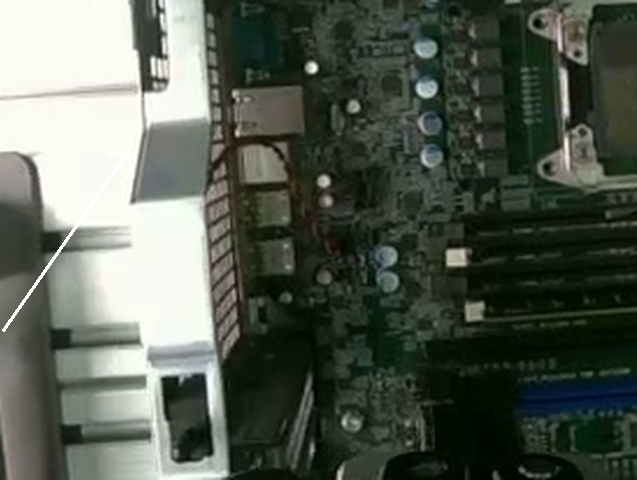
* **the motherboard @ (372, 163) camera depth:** 35.2cm
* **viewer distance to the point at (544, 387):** 35.8cm
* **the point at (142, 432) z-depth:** 39.6cm
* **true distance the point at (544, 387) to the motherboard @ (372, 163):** 11.0cm
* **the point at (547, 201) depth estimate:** 34.8cm
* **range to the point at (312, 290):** 36.0cm
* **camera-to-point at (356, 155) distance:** 35.2cm
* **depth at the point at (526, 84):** 34.2cm
